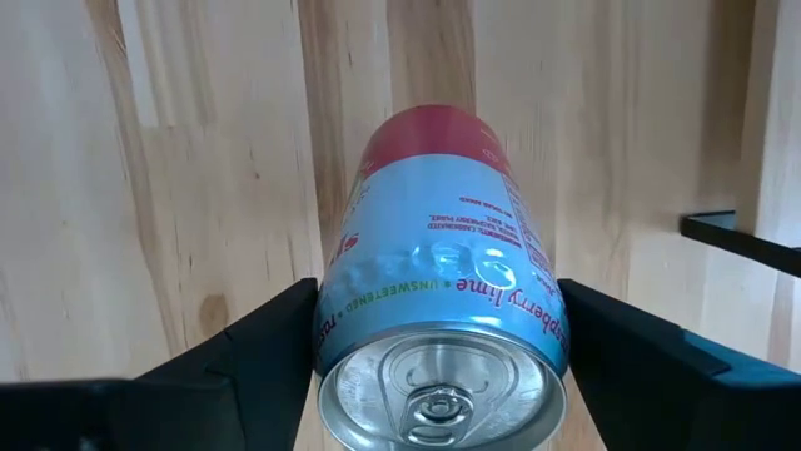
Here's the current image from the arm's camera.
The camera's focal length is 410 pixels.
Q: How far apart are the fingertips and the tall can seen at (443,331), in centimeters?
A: 3.2
